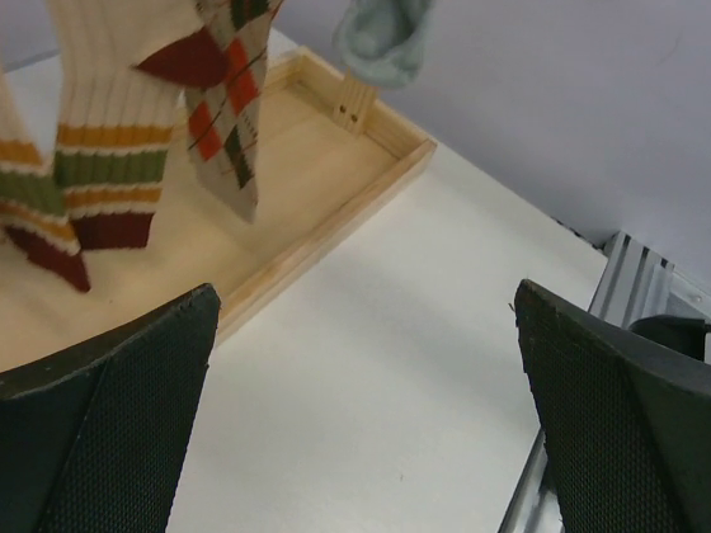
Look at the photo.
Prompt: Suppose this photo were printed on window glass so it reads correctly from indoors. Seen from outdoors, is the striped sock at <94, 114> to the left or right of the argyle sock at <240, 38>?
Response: right

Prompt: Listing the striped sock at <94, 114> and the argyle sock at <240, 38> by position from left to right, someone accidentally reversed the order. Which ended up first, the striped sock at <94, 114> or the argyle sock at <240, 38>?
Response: the argyle sock

